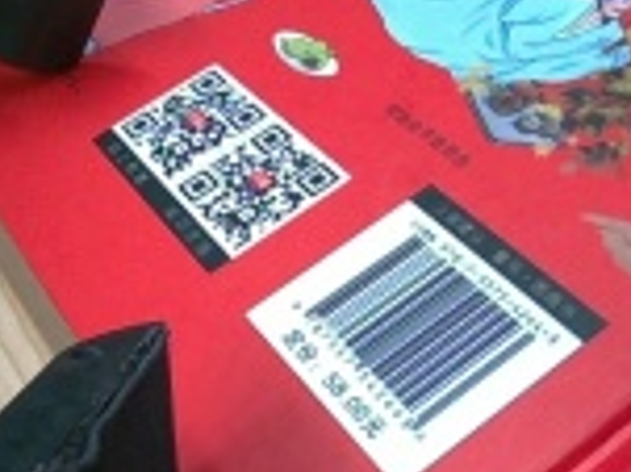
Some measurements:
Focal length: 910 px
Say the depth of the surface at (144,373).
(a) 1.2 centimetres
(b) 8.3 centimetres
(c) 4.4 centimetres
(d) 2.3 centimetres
b
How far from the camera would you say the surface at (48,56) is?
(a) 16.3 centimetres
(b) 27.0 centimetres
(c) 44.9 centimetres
a
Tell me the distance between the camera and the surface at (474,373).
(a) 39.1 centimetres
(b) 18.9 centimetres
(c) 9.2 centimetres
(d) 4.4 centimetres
c
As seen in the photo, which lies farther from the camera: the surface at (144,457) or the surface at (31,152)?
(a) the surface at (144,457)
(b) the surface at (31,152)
b
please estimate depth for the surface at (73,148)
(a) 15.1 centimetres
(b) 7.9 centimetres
a
